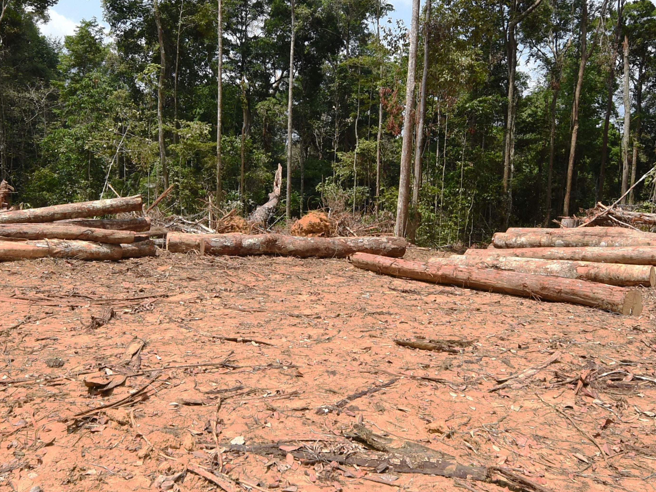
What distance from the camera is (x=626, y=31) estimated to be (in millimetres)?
22607

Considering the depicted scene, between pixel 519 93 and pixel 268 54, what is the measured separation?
519 inches

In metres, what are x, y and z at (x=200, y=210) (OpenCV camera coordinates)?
(-4.56, -1.39, 18.14)

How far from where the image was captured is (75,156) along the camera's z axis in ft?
70.9

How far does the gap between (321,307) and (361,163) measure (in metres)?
17.6

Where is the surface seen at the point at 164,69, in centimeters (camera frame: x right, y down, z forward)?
(-714, -773, 2119)

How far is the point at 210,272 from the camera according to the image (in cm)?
831

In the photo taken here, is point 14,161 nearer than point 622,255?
No

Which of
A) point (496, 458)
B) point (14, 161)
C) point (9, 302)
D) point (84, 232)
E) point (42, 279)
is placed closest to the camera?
point (496, 458)

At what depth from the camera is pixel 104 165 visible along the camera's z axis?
22.2 m

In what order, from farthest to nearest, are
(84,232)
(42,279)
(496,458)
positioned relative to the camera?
(84,232), (42,279), (496,458)

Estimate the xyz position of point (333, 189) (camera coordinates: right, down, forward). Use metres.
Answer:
(0.20, -2.53, 21.45)

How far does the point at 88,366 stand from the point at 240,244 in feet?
19.5

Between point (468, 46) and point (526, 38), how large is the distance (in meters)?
12.7

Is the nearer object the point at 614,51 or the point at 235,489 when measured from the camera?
the point at 235,489

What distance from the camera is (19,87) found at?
2408cm

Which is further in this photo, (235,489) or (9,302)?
(9,302)

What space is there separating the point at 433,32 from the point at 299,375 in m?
10.9

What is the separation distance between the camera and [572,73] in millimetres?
24966

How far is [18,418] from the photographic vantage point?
10.7 ft

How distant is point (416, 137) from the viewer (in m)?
14.2

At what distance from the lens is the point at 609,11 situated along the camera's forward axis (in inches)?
836

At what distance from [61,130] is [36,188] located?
2809mm
